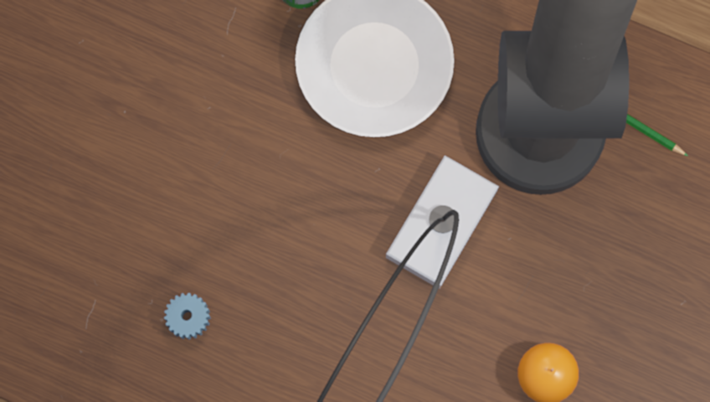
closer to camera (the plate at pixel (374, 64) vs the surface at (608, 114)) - The surface at (608, 114)
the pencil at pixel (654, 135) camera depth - 1.77m
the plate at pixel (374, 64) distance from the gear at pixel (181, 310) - 0.34m
